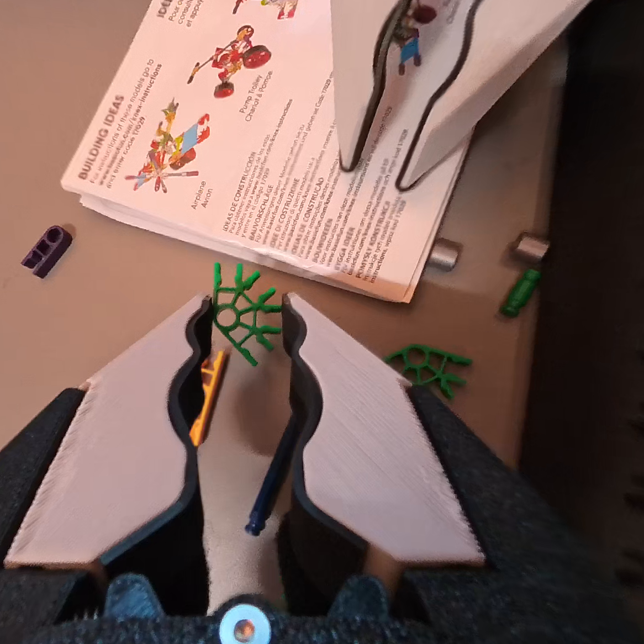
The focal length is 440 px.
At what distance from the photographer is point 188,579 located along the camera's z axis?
15.7cm

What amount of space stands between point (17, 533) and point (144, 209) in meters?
0.143

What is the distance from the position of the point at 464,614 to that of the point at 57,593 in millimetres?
53

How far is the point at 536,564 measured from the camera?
6.5 centimetres

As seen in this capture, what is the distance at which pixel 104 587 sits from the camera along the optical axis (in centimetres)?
5.6

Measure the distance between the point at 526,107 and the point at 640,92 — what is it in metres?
0.034

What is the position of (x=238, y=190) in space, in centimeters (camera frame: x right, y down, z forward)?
(-3.5, -5.1, 17.4)

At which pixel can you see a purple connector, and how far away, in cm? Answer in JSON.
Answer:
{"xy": [47, 249], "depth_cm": 18.2}

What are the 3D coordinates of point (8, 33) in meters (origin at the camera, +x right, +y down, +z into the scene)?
(-0.158, -0.143, 0.206)

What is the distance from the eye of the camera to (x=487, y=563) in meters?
0.065

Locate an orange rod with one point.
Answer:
(207, 395)

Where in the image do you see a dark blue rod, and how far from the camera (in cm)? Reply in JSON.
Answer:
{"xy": [270, 476], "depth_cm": 15.9}

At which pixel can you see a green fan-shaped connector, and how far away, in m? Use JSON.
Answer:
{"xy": [236, 324], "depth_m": 0.150}

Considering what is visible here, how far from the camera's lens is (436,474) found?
78 mm

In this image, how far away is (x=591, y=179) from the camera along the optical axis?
17.0cm

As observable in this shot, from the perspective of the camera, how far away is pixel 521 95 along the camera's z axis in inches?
7.55

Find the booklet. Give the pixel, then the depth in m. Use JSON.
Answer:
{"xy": [213, 74], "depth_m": 0.183}

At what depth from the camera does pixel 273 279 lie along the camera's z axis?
17.9 cm

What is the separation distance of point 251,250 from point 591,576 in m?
0.142
